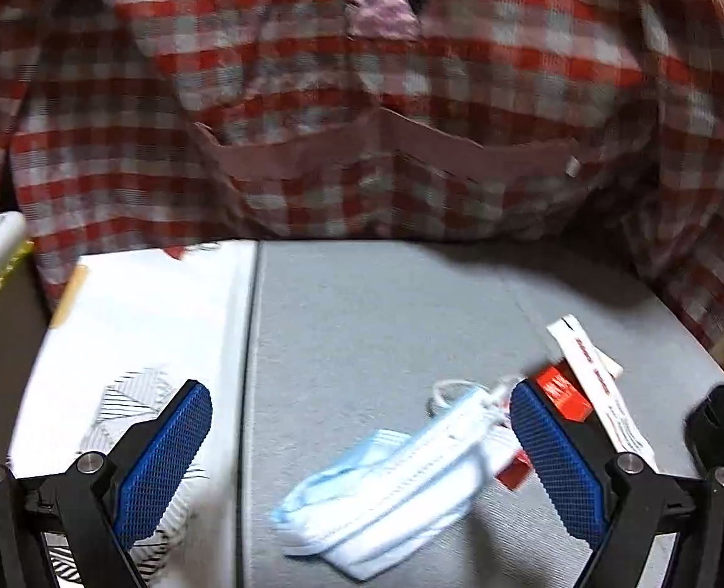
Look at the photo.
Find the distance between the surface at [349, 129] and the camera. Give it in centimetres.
That's 27.5cm.

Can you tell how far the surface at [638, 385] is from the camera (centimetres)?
Depth: 22.1cm.

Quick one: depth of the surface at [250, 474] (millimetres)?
Somewhere near 156mm.

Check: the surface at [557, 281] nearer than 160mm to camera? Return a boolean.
false

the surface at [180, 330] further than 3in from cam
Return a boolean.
true

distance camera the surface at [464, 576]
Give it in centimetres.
It's roughly 12.5cm from the lens.

